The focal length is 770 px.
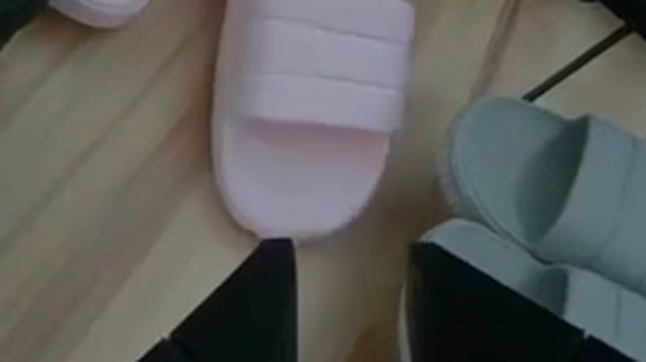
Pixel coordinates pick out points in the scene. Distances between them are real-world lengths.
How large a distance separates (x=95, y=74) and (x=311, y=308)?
0.523 feet

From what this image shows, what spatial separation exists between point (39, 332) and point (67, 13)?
0.501ft

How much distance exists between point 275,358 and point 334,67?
11.47 inches

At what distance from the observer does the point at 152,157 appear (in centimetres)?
37.5

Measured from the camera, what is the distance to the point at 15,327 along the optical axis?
12.32 inches

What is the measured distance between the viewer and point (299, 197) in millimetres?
378

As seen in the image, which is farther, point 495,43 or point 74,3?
point 495,43

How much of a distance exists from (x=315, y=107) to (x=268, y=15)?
4.9cm

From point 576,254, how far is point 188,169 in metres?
0.190

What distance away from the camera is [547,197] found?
385 millimetres

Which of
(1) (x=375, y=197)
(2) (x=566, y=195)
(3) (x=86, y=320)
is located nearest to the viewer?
(3) (x=86, y=320)

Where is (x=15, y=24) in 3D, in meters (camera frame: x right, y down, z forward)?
(-0.111, -0.056, 0.267)

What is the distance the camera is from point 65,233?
338 mm

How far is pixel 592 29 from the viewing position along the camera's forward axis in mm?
611

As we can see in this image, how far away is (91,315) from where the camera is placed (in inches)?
13.00

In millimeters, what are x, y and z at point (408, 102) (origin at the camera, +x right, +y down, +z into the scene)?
(52, -49, 477)

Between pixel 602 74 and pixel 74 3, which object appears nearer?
pixel 74 3

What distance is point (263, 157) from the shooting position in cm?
36.8

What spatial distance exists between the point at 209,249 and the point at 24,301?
0.089 meters

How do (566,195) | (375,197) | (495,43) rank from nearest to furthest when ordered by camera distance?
(566,195) < (375,197) < (495,43)

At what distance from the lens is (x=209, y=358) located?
0.070 metres

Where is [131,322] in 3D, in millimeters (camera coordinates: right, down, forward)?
(-85, 63, 338)
